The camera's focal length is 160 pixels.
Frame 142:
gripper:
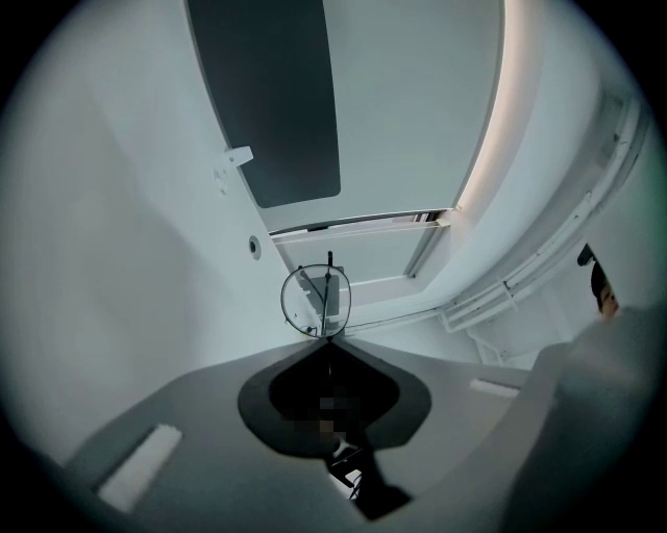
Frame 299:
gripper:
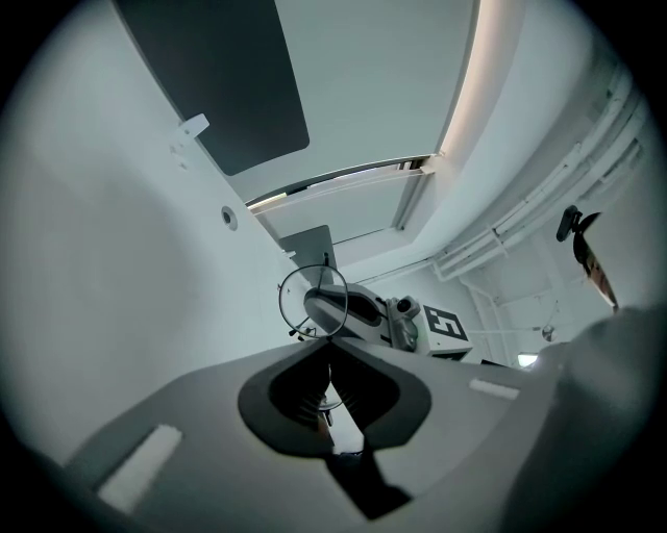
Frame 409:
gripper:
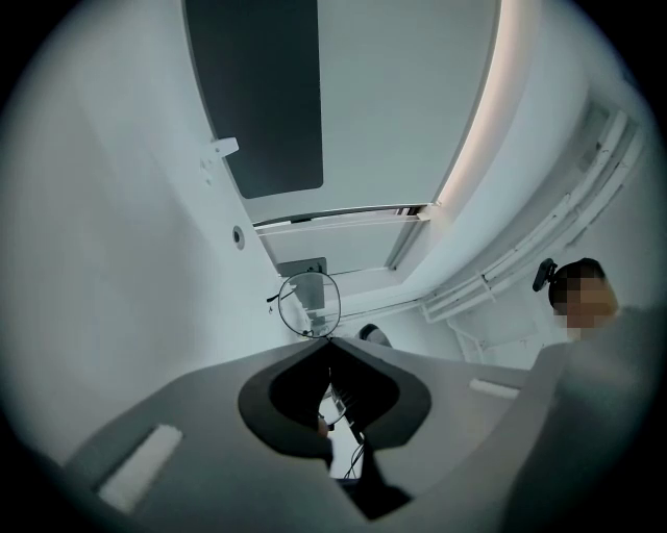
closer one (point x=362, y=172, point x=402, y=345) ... Point x=362, y=172.
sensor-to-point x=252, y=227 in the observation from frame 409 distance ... 49.0 centimetres.
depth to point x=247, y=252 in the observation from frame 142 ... 35.0 centimetres.
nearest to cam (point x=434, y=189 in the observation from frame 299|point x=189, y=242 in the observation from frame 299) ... Point x=189, y=242 in the observation from frame 299.
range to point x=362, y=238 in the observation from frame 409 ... 98.9 centimetres.
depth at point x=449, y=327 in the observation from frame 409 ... 190.6 centimetres.
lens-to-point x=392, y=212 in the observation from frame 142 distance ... 69.0 centimetres.
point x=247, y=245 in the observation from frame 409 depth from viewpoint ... 43.7 centimetres.
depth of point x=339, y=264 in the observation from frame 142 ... 107.2 centimetres.
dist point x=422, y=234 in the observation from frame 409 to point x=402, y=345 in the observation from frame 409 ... 154.3 centimetres.
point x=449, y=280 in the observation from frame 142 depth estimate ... 113.8 centimetres.
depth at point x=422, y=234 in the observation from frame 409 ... 100.3 centimetres.
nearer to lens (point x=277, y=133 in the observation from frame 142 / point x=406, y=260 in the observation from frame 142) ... Point x=277, y=133 in the observation from frame 142.
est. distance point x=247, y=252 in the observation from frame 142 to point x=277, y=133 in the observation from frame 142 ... 27.5 centimetres.
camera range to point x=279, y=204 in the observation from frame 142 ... 40.4 centimetres.
